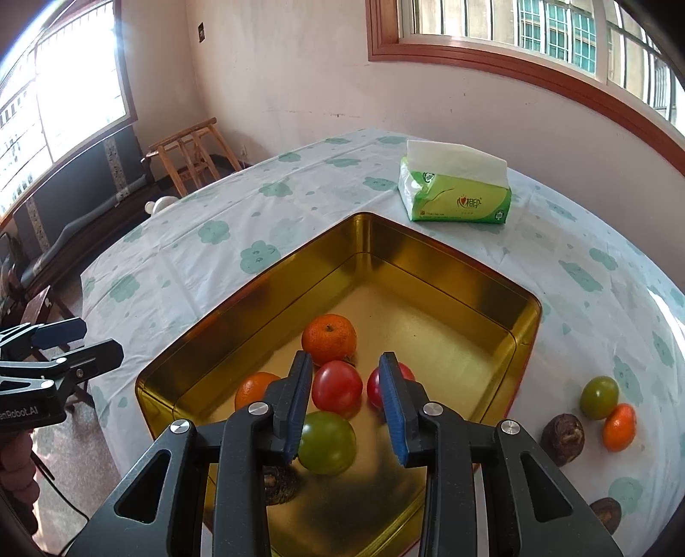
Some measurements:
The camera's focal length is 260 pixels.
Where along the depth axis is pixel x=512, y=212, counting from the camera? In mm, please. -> 317 mm
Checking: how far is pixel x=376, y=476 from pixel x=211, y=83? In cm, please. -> 268.0 cm
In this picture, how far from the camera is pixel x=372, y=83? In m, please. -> 0.745 m
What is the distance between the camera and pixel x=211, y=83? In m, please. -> 1.566 m
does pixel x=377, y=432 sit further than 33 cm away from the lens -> no
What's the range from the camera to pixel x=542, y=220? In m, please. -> 0.304 m
